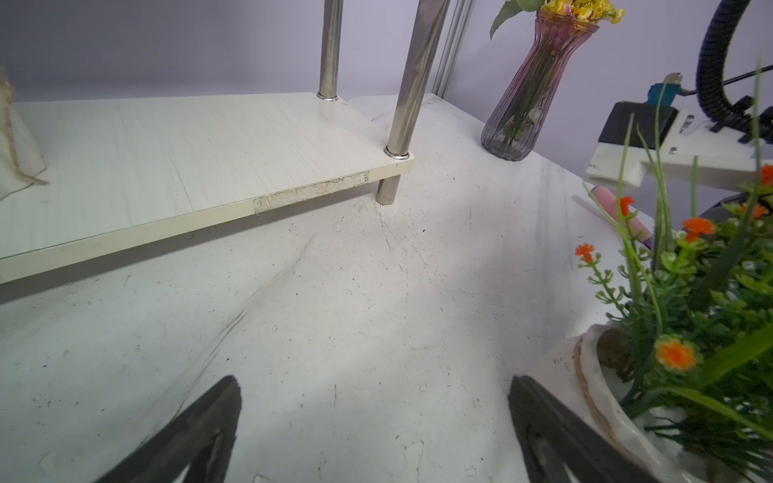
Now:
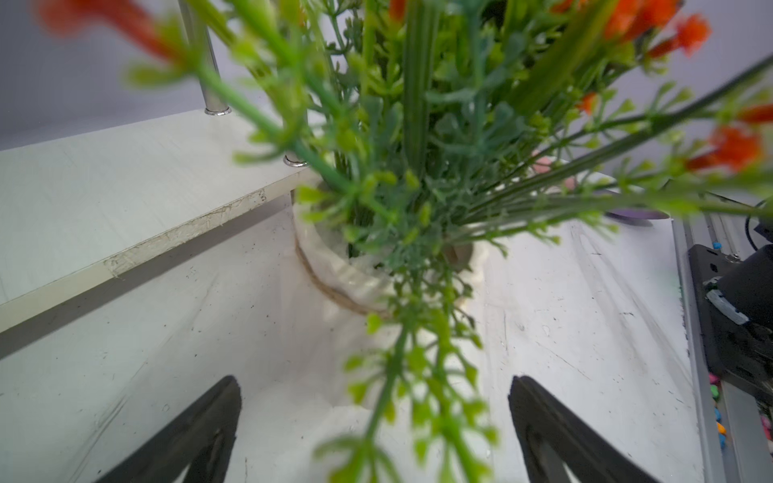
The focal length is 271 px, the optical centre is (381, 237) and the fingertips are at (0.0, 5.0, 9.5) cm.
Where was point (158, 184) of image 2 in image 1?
[287, 148]
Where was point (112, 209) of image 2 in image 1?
[255, 160]
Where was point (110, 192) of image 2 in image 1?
[253, 147]
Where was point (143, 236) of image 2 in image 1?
[280, 187]
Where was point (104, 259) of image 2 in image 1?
[254, 198]
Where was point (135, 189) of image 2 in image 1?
[271, 149]
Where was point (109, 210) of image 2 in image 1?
[253, 161]
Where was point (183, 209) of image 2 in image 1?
[308, 173]
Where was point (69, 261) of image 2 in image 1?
[231, 192]
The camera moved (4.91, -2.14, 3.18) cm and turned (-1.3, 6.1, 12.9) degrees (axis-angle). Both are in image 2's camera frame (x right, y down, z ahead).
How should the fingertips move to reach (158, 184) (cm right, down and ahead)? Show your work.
In image 1: (287, 148)
Lens distortion: small
With the camera's turn undone = (287, 148) rotated by (1.3, -6.1, -12.9) degrees = (233, 165)
Disparity in x = 233 - 158 = 75 px
Pixels from centre = 233 - 381 = -148 px
Depth = (focal length * move right - pixels from centre * move ahead) / disparity = (271 * 4.91 - (-148) * 3.18) / 75 = (1330.61 - (-470.64)) / 75 = 1801.25 / 75 = 24.0 cm
Right of the camera: about -19.8 cm
Down from the camera: about -4.4 cm
From the fingertips = (right, down, depth) - fingertips = (-19.8, -4.4, 24.0) - (0.0, 5.0, 9.5) = (-19.8, -9.4, 14.5) cm
Between the fingers? no
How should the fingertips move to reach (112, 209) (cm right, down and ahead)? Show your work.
In image 1: (255, 160)
Lens distortion: small
With the camera's turn undone = (255, 160) rotated by (1.3, -6.1, -12.9) degrees = (201, 184)
Disparity in x = 201 - 112 = 89 px
Pixels from centre = 201 - 381 = -180 px
Depth = (focal length * move right - pixels from centre * move ahead) / disparity = (271 * 4.91 - (-180) * 3.18) / 89 = (1330.61 - (-572.4)) / 89 = 1903.01 / 89 = 21.4 cm
Right of the camera: about -21.4 cm
Down from the camera: about -2.1 cm
From the fingertips = (right, down, depth) - fingertips = (-21.4, -2.1, 21.4) - (0.0, 5.0, 9.5) = (-21.4, -7.1, 11.9) cm
Between the fingers? no
